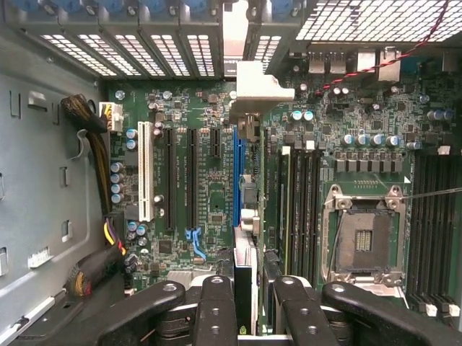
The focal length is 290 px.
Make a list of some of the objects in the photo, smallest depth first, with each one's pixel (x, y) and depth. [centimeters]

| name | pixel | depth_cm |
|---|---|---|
| black power cable bundle | [76, 108] | 18.4 |
| black power cable bundle | [95, 267] | 19.4 |
| green computer motherboard | [328, 171] | 25.7 |

